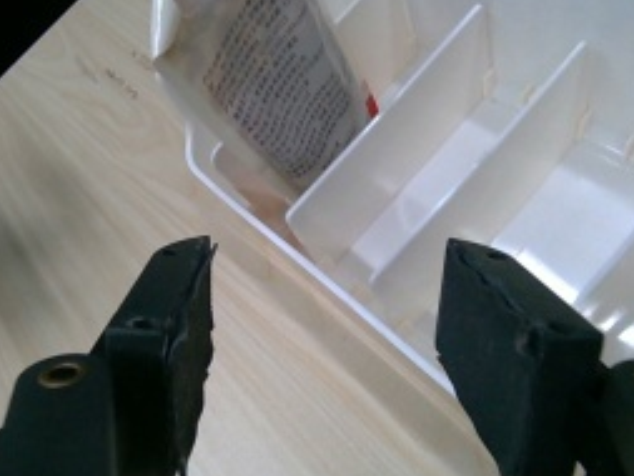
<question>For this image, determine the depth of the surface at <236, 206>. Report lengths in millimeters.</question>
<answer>I'd say 245 mm.</answer>
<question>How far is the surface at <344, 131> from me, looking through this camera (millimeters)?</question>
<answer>Maybe 237 mm.</answer>
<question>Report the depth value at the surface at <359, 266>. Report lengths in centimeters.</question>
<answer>Around 26.8 cm.</answer>
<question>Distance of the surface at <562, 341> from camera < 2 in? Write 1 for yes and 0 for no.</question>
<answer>0</answer>
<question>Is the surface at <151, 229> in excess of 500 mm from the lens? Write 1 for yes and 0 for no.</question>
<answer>0</answer>
